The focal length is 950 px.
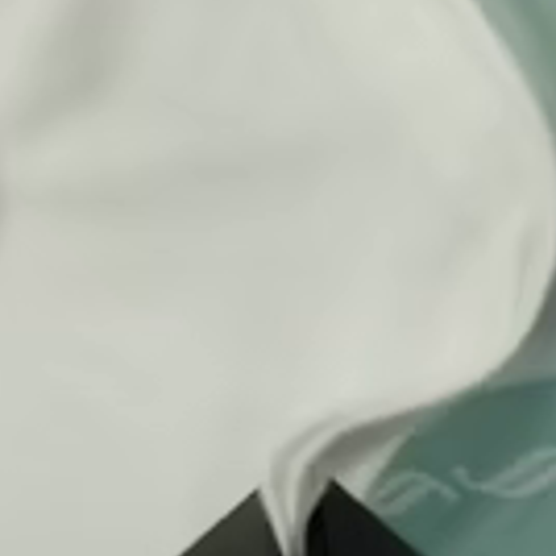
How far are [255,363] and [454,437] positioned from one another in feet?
0.17

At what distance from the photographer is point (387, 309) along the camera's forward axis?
0.21 m

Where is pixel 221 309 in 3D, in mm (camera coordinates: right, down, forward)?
(-13, 8, 229)

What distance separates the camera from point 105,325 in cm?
24.8

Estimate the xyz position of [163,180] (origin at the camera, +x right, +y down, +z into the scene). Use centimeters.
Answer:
(-2.6, -2.3, 22.1)

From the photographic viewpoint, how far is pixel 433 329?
202 mm

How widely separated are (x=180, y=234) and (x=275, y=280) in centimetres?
2.6

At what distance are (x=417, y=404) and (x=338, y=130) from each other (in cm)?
6.2

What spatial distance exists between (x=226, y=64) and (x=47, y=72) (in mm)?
45

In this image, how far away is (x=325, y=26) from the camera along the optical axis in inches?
7.39

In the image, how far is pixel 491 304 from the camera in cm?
19.3

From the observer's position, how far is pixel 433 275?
198 millimetres

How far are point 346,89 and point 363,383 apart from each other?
0.07 metres

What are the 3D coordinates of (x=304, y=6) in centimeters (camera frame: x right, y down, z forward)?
(0.5, -5.3, 18.8)

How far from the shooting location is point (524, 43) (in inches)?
6.71

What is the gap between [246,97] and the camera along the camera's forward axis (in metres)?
0.20

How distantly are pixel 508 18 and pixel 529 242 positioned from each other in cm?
4.2

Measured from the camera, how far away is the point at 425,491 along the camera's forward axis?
21.9cm
